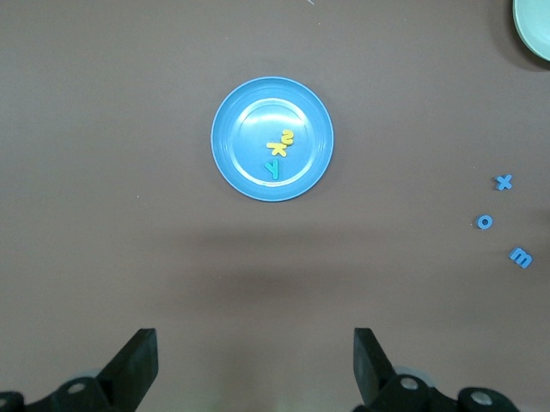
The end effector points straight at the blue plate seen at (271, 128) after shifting 0mm to the right and 162mm up.
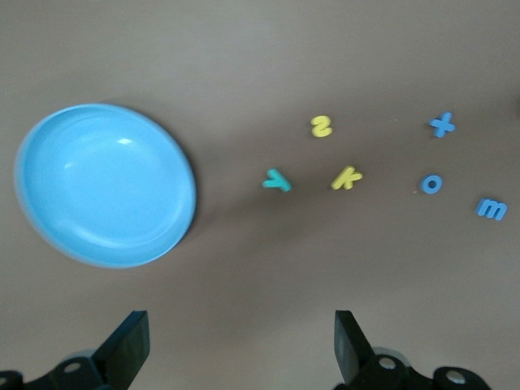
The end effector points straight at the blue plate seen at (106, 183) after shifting 178mm to the left and 62mm up.
